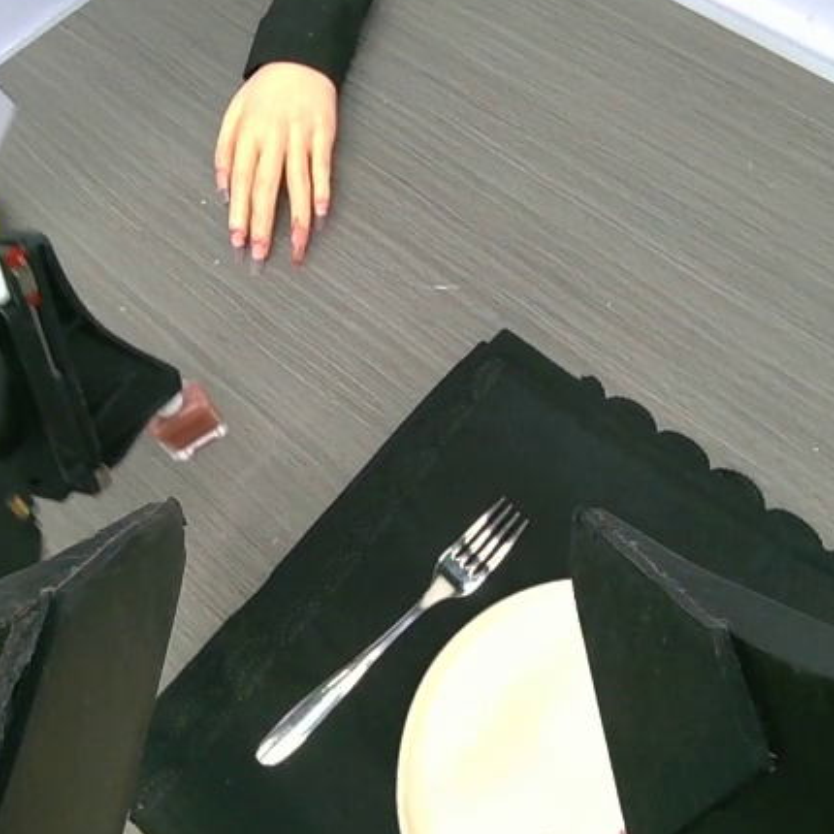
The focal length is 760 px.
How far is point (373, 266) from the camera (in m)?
0.53
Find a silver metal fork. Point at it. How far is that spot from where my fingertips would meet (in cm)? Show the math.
Where the fingertips would meet: at (372, 527), depth: about 14.9 cm
Silver metal fork: at (485, 544), depth: about 44.1 cm
Forward = object depth - fingertip depth = 44.1 - 14.9 = 29.2 cm
Right of the fingertips: about 6.0 cm
Down from the fingertips: about 4.5 cm
Distance = sqrt(forward^2 + right^2 + down^2) = sqrt(29.2^2 + 6.0^2 + 4.5^2) = 30.1 cm
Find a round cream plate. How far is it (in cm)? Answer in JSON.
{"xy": [507, 794], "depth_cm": 38.5}
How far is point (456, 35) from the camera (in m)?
0.61
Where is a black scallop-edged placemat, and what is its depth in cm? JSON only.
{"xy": [303, 829], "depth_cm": 38.9}
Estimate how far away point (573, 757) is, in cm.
39.0
